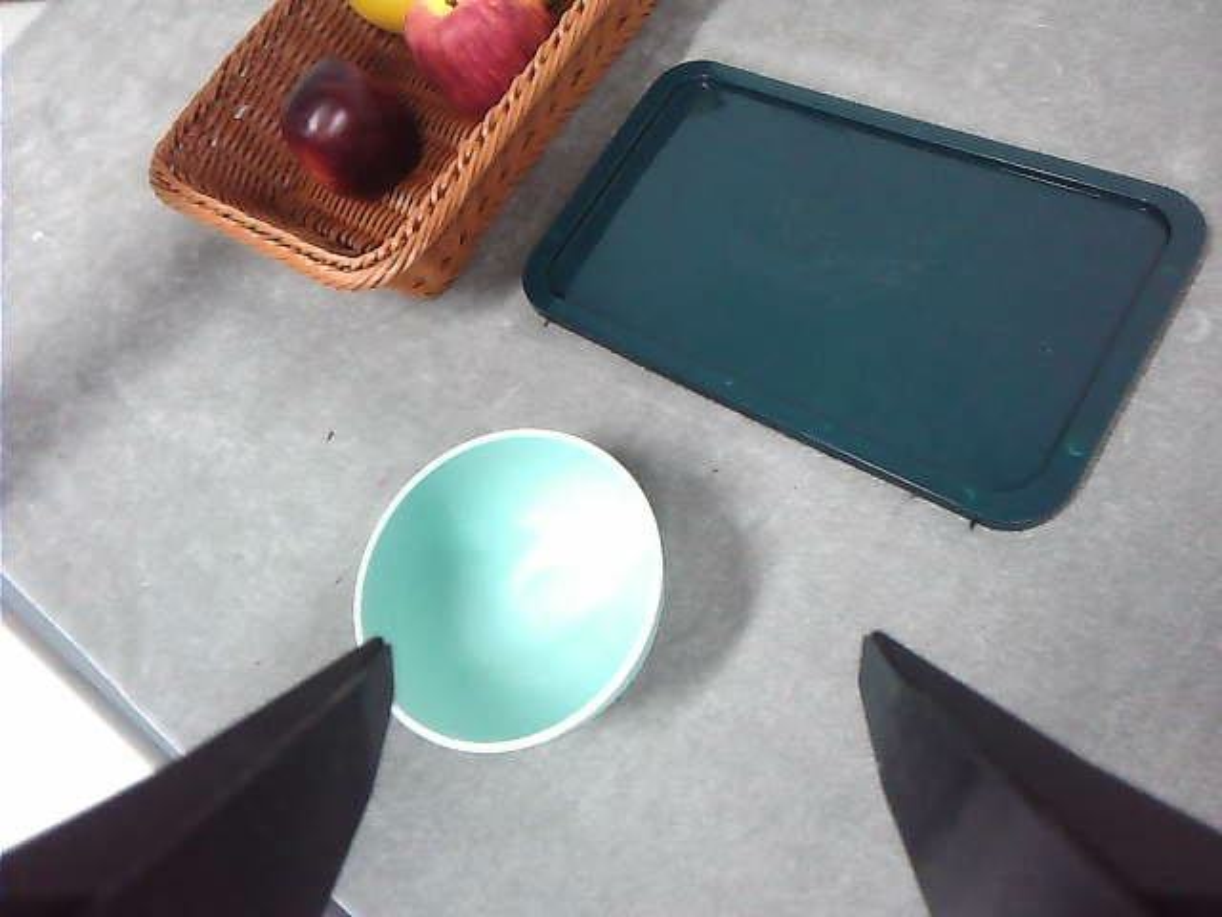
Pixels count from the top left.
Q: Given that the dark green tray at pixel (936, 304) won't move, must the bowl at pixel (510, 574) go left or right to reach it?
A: right
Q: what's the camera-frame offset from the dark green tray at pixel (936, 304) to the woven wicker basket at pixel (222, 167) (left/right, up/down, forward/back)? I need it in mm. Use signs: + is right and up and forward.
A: -355, +95, +111
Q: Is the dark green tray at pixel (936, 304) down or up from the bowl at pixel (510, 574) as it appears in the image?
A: up
